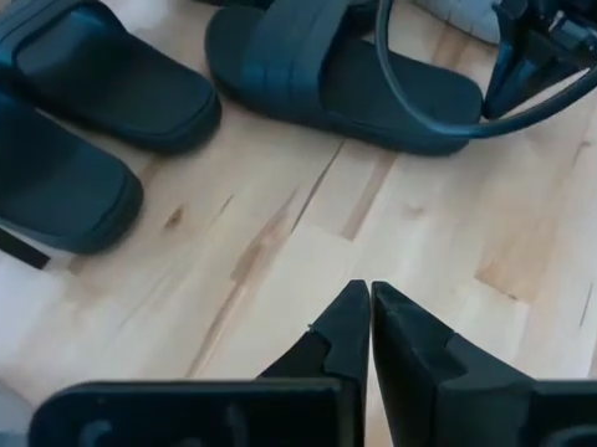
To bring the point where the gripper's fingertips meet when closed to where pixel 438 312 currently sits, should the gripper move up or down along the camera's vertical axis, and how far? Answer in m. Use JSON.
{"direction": "down", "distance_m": 0.042}

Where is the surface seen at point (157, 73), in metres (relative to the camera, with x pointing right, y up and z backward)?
(-0.114, 0.122, -0.337)

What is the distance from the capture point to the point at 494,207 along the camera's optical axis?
0.30 m

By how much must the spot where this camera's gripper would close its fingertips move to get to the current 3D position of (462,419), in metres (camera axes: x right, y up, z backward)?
(0.000, -0.004, 0.061)

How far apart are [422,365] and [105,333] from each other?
0.891 feet

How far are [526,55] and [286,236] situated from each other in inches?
8.41

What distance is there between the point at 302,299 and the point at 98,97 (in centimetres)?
22.7

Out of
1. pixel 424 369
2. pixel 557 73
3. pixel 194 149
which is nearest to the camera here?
pixel 424 369

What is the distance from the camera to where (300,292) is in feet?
0.93

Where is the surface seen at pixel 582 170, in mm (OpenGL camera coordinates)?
(233, 44, -310)

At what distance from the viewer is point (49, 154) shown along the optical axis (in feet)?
1.03

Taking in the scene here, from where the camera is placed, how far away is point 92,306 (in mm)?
290

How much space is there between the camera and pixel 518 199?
0.994 ft

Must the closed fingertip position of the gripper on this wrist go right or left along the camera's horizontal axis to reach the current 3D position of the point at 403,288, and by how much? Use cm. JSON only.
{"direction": "right", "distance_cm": 5.5}

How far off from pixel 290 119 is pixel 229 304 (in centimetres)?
16.0

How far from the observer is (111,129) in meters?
0.32

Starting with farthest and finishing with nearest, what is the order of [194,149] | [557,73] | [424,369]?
[194,149] > [557,73] > [424,369]

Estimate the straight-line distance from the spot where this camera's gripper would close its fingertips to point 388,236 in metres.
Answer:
0.20

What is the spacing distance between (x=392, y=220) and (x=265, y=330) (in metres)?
0.12

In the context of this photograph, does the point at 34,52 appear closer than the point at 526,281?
No

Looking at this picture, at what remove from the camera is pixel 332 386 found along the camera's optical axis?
34 millimetres

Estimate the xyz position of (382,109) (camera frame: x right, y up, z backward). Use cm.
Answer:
(6.8, 9.1, -31.8)

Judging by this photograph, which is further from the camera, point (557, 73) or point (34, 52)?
point (34, 52)

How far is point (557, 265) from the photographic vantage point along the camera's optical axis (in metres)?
0.28

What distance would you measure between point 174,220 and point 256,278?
0.261ft

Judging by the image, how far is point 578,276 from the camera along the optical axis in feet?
0.90
